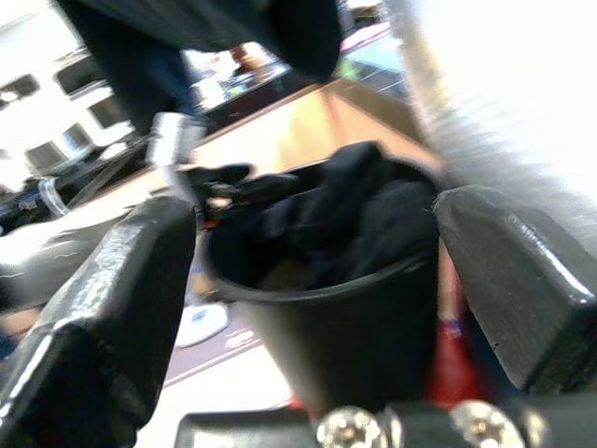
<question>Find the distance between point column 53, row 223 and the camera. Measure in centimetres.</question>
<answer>27.9</answer>
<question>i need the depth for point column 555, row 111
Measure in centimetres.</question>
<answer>18.5</answer>
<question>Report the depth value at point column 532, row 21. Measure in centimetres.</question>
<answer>17.4</answer>
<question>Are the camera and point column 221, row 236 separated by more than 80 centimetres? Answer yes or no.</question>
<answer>No</answer>
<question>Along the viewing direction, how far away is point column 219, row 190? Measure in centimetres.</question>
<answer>37.0</answer>
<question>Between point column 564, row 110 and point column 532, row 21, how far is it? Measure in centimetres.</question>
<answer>4.5</answer>
